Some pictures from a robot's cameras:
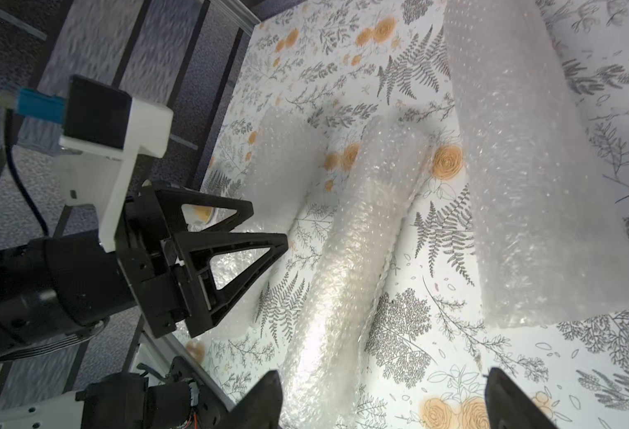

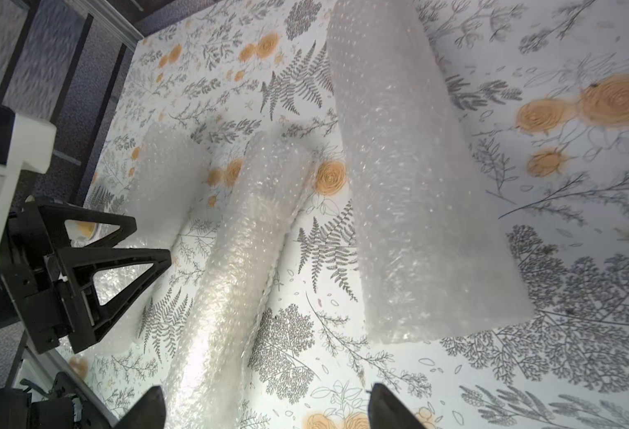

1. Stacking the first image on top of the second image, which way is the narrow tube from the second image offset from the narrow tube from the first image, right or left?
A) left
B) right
A
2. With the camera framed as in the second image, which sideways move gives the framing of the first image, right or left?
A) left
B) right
A
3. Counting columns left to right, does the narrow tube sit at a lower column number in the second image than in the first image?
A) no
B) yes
B
